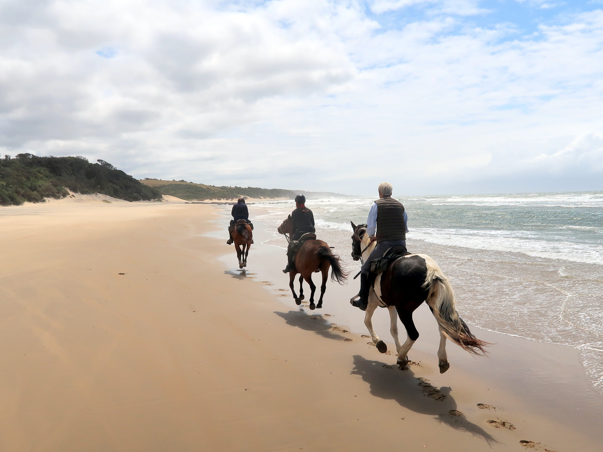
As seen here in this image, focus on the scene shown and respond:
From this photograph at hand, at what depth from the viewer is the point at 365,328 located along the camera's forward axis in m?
5.95

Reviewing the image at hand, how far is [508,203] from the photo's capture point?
50.8 m

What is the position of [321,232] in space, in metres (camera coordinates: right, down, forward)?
(1.12, 0.34, 19.64)

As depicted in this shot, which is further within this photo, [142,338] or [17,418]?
[142,338]

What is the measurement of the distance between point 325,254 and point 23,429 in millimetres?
4693

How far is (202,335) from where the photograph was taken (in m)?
5.27

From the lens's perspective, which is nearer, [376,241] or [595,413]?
[595,413]

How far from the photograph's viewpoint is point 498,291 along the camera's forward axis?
301 inches

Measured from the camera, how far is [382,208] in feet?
15.9

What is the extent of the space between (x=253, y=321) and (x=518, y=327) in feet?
14.3

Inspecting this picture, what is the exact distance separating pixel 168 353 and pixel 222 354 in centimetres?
68

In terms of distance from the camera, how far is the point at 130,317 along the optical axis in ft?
19.0

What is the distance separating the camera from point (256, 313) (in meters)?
6.56

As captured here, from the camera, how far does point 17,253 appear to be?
9737mm

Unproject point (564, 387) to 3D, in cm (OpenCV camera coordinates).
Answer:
(294, 181, 394)

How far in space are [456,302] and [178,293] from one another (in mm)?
5694

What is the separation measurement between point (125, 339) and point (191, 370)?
1.33 meters

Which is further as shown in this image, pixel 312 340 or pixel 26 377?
pixel 312 340

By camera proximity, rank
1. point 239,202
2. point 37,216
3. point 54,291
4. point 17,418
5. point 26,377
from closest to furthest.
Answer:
1. point 17,418
2. point 26,377
3. point 54,291
4. point 239,202
5. point 37,216

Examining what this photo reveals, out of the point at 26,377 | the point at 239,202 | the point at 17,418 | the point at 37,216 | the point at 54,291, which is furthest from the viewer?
the point at 37,216

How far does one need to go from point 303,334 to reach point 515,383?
115 inches

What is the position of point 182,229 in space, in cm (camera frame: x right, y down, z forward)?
(-662, 20, 2004)

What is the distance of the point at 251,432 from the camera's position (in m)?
3.14
